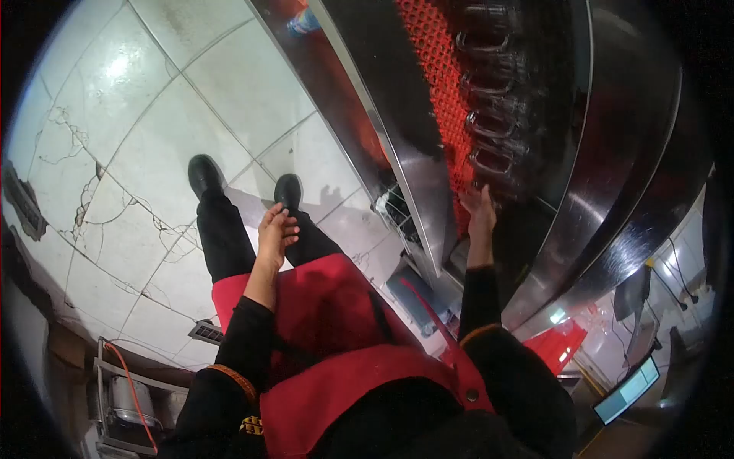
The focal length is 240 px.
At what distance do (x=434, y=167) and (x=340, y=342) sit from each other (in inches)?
16.23

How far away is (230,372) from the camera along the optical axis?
21.9cm

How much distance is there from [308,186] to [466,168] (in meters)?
0.577

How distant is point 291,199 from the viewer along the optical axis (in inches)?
33.06

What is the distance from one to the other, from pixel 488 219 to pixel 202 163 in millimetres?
785

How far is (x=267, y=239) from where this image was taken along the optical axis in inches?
15.49

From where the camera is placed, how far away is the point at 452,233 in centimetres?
68.4

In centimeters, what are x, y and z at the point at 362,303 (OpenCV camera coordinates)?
(0.1, 14.9, 46.8)

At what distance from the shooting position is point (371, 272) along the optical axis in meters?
1.452

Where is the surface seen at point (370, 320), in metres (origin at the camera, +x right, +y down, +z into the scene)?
(0.016, 0.184, 0.459)

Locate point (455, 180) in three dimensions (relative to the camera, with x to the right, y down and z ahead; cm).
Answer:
(22.4, -12.0, 52.8)

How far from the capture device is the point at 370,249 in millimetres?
1329

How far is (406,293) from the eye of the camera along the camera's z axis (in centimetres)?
174.0

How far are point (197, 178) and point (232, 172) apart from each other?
0.420 feet

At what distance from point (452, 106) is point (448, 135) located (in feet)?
0.205

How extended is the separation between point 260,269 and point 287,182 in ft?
1.638

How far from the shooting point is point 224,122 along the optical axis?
0.575m

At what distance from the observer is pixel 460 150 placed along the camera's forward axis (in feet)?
1.575
